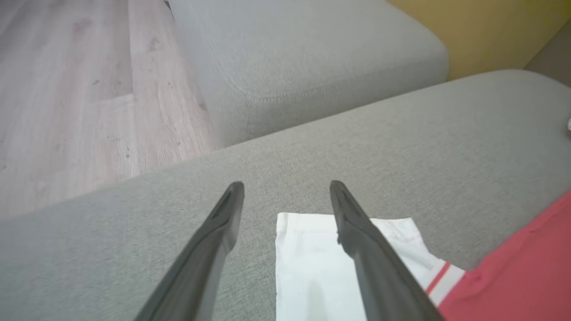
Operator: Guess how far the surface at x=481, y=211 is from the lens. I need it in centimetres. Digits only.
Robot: 20.4
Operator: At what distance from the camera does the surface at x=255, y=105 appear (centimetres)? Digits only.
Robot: 37.6
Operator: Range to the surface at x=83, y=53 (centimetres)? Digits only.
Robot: 103.1
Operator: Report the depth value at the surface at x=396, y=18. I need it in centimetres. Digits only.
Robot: 51.1
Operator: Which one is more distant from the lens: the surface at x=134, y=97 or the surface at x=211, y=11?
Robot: surface at x=134, y=97
